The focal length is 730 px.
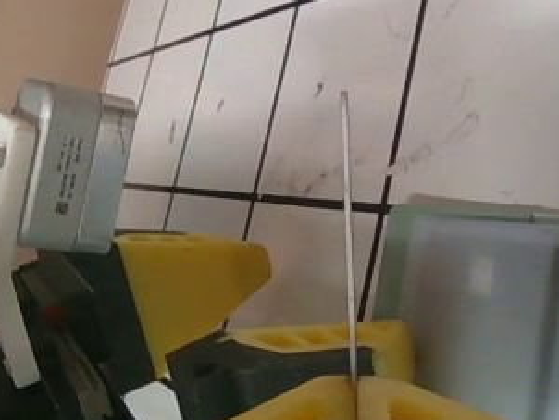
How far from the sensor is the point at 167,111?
481 mm

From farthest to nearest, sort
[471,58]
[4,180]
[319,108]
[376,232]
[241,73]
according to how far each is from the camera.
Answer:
1. [241,73]
2. [319,108]
3. [376,232]
4. [471,58]
5. [4,180]

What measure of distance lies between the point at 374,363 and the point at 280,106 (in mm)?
188

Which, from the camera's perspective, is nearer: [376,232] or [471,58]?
[471,58]

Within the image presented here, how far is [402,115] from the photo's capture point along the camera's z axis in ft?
0.89

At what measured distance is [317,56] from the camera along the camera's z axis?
1.096ft

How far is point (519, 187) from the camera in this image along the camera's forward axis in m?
0.22

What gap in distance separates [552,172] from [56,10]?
56.3cm

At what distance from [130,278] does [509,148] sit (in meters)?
0.15

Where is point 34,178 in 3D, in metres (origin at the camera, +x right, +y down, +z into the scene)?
(-0.060, -0.008, 0.187)

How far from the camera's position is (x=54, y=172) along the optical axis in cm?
18.8

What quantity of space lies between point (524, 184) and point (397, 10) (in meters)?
0.11

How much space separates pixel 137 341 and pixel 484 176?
14.4 centimetres

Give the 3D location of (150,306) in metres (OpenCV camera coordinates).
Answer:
(-0.048, 0.036, 0.285)

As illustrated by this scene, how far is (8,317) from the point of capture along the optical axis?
0.19 metres

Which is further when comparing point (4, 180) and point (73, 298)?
point (73, 298)

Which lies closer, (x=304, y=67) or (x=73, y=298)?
(x=73, y=298)

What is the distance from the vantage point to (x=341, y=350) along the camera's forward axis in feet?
0.61

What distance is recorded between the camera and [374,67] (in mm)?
293

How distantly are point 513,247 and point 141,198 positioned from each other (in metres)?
0.32

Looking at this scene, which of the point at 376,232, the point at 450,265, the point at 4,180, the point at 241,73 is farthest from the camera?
the point at 241,73

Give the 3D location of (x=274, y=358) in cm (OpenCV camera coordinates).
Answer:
(-0.1, 3.5, 17.6)

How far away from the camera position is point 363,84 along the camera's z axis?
0.30 m
